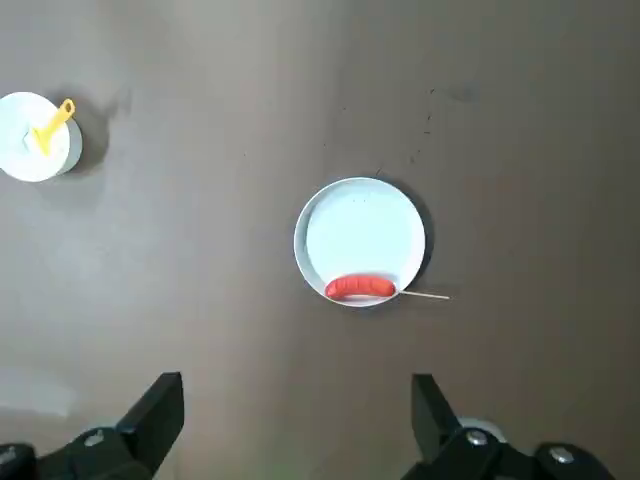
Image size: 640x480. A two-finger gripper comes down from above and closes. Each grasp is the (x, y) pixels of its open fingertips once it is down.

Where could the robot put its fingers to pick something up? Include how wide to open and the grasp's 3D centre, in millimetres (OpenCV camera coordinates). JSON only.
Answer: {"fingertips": [[362, 266], [365, 309]], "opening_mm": 64, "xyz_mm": [62, 68, 564]}

